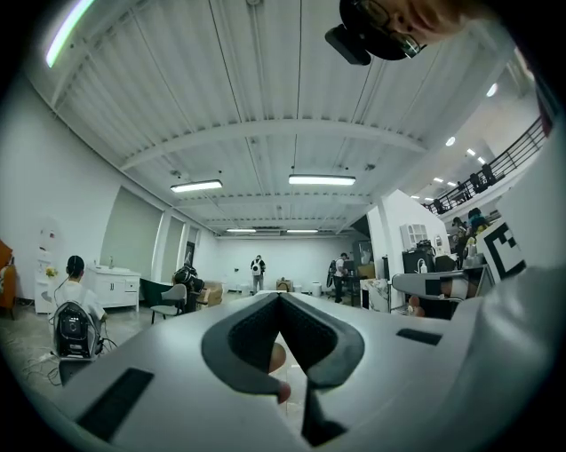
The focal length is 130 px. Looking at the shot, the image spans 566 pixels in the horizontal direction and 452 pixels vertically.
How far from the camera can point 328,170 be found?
2278 millimetres

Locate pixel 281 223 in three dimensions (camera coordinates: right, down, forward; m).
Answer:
(-0.063, -0.094, 4.702)

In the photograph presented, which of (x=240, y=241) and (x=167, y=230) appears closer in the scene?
(x=167, y=230)

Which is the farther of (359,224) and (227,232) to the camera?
(227,232)

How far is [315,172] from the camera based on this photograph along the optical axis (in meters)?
2.368

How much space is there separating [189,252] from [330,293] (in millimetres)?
5505

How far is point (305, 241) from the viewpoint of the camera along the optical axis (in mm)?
5374

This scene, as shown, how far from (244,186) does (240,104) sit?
172.2 cm

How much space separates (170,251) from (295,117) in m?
4.493

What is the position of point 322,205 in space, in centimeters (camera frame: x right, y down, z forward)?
(109.9, -57.6, 366.8)

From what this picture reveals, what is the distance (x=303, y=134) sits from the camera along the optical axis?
1605 mm

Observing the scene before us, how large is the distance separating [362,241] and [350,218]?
923 mm

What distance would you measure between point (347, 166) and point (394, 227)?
5.599 ft

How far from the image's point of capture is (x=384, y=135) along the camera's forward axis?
1.316 m

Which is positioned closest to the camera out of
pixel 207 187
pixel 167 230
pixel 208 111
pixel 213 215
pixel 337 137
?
pixel 208 111

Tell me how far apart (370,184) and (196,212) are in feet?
16.590

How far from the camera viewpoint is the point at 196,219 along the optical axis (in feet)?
13.796

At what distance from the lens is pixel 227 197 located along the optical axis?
316.8 centimetres

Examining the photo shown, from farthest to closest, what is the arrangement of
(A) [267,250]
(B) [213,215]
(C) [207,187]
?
(A) [267,250], (B) [213,215], (C) [207,187]

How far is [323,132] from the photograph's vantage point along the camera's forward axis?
4.546 feet

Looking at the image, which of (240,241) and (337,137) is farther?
(240,241)

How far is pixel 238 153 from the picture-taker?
1898 mm

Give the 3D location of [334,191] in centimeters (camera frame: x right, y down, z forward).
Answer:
(120.2, -81.0, 296.8)
